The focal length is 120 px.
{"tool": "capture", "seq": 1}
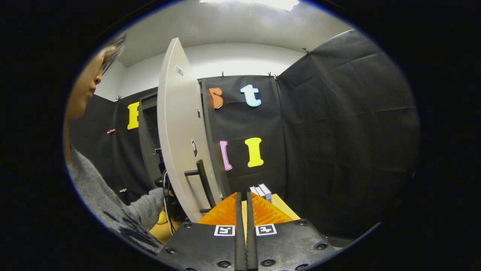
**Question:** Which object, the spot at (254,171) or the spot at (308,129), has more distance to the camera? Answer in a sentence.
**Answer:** Between the spot at (254,171) and the spot at (308,129), the object deeper in the scene is the spot at (254,171).

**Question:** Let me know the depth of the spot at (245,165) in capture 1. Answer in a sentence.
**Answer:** The camera sees the spot at (245,165) in capture 1 at a depth of 108.2 cm.

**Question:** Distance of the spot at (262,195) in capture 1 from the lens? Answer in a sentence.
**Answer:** Along the camera's viewing axis, the spot at (262,195) in capture 1 is 58.8 cm out.

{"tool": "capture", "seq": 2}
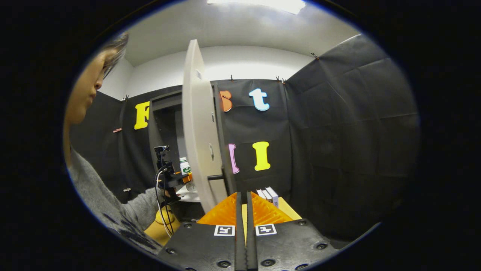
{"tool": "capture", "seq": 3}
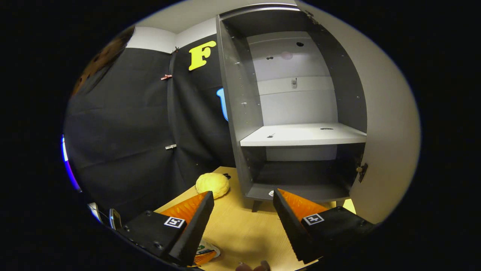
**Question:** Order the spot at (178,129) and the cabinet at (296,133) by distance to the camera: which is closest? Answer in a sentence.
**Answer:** Comparing the spot at (178,129) and the cabinet at (296,133), the smaller distance from the camera belongs to the cabinet at (296,133).

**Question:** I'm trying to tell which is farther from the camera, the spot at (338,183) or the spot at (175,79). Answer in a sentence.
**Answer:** Of the spot at (338,183) and the spot at (175,79), the one with the larger depth is the spot at (175,79).

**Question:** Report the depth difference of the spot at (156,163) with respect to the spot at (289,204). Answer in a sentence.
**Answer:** The extra depth of the spot at (156,163) over the spot at (289,204) is 65.2 cm.

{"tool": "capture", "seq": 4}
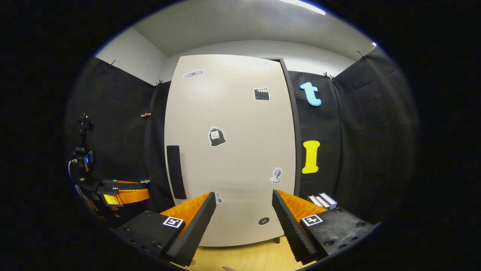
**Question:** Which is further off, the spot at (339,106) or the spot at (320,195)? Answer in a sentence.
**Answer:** Seen from the camera, of the spot at (339,106) and the spot at (320,195) the further one is the spot at (339,106).

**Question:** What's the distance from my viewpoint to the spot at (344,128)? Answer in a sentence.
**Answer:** The spot at (344,128) lies at roughly 76.6 cm from the camera.

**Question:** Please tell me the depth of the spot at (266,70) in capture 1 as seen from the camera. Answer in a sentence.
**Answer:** The spot at (266,70) in capture 1 has a depth from the camera of 118.5 cm.

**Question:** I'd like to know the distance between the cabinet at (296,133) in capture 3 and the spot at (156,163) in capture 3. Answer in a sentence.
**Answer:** The distance from the cabinet at (296,133) in capture 3 to the spot at (156,163) in capture 3 is 95.5 cm.

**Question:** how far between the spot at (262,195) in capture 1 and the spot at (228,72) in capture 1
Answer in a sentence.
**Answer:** The distance separating the spot at (262,195) in capture 1 and the spot at (228,72) in capture 1 is roughly 129.8 cm.

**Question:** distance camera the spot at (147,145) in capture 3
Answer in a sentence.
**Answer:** The camera sees the spot at (147,145) in capture 3 at a depth of 70.3 cm.

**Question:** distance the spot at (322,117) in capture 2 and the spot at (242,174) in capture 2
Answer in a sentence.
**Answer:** The spot at (322,117) in capture 2 and the spot at (242,174) in capture 2 are 87.3 cm apart.

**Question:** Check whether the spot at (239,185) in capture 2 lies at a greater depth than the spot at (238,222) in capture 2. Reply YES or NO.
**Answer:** YES

